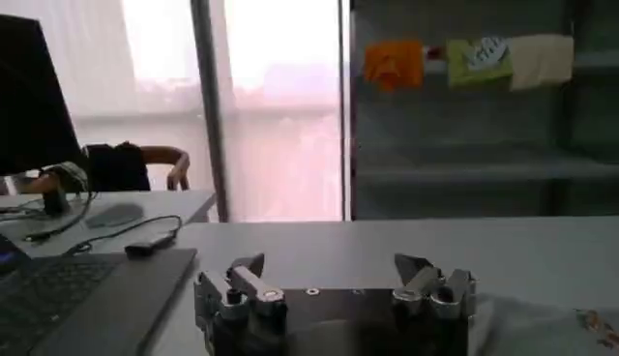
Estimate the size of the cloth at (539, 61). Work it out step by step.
Actual size ≈ 18.6 cm
Opposite edges: (512, 63), (573, 59)
Apparent size = √((573 − 512)² + (63 − 59)²) = 61 px
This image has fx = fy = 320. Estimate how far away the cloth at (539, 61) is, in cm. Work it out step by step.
Distance from the camera = focal length × actual size / apparent size = 320 × 18.6 / 61 = 97.6 cm
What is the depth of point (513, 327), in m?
0.321
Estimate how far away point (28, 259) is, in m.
0.464
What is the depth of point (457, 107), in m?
1.394
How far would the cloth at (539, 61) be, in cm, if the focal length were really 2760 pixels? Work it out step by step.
Distance from the camera = focal length × actual size / apparent size = 2760 × 18.6 / 61 = 841.6 cm
